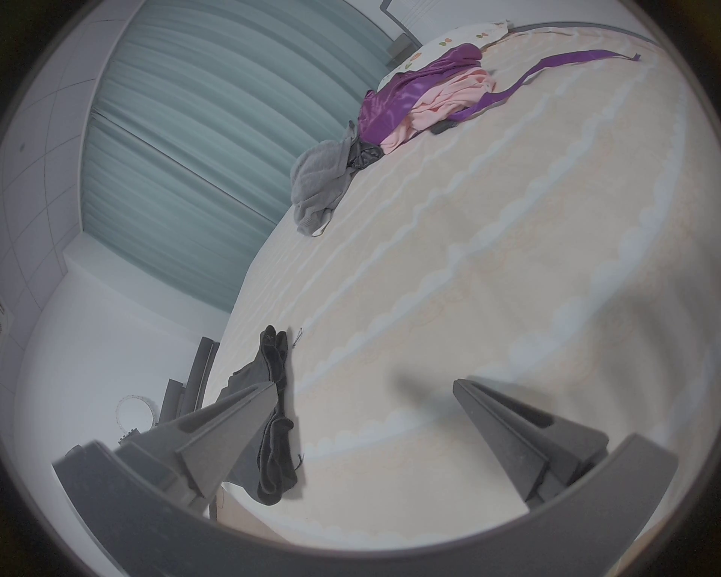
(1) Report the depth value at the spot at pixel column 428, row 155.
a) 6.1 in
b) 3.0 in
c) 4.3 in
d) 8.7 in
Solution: d) 8.7 in
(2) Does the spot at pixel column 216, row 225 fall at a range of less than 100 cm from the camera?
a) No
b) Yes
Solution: a) No
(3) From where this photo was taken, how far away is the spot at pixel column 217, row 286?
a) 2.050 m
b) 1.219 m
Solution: a) 2.050 m
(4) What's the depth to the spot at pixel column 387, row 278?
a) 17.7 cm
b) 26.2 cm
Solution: a) 17.7 cm
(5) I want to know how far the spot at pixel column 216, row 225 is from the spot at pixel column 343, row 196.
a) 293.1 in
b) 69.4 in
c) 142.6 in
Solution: b) 69.4 in
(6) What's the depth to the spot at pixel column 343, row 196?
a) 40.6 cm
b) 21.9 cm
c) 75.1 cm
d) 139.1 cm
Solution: a) 40.6 cm
